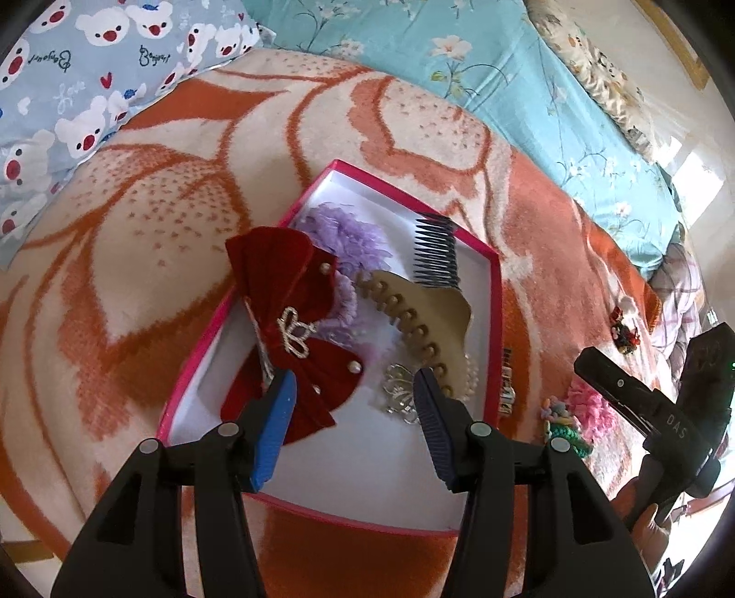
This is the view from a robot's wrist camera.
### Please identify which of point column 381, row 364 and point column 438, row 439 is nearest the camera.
Point column 438, row 439.

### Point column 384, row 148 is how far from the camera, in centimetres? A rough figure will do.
34 centimeters.

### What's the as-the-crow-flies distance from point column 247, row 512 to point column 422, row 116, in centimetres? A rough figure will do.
53 centimeters.

